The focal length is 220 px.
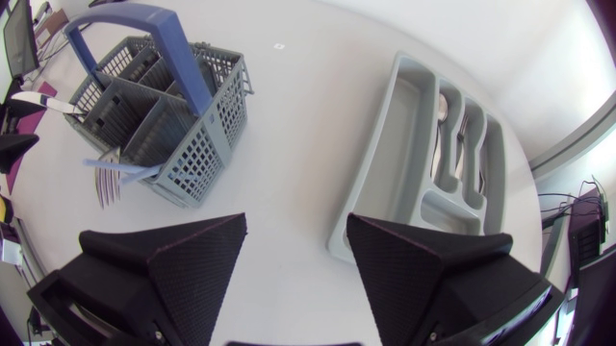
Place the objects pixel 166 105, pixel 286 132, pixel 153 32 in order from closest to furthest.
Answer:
pixel 153 32
pixel 166 105
pixel 286 132

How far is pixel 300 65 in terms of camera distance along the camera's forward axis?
14.27 inches

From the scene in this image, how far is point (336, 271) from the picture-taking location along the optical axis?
0.776 feet

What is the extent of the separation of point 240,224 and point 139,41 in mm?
301

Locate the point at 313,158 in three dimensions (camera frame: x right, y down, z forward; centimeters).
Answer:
(1.9, -0.5, 29.3)

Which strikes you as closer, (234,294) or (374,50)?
(234,294)

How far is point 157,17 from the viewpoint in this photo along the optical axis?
8.7 centimetres

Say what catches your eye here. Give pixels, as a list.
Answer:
- knife (42, 101)

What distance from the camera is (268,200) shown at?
263 mm

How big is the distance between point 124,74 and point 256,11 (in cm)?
37.1

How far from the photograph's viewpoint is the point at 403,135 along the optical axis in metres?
0.324

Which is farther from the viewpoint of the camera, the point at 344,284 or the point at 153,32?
the point at 344,284

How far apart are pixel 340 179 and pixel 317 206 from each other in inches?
1.91

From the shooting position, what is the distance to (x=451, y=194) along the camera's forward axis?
242 mm

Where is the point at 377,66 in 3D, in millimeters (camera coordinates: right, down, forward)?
(157, -191, 390)

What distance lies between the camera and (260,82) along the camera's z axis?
33.7 cm

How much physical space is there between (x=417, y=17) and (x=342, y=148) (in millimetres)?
463

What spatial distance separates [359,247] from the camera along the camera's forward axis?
95 mm
